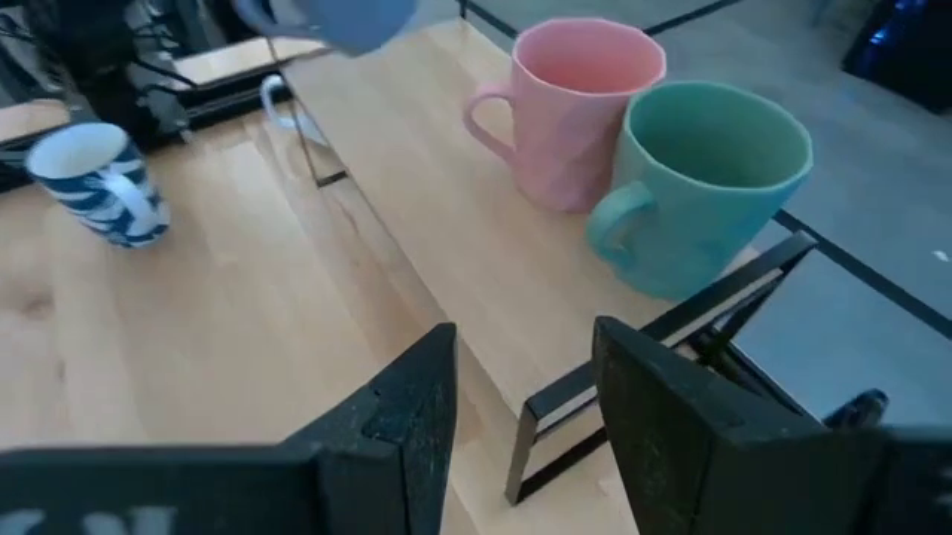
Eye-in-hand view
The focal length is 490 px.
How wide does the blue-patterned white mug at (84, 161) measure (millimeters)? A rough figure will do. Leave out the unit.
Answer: 82
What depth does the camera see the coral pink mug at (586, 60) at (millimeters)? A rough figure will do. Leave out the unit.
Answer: 305
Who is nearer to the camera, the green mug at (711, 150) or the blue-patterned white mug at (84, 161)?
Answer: green mug
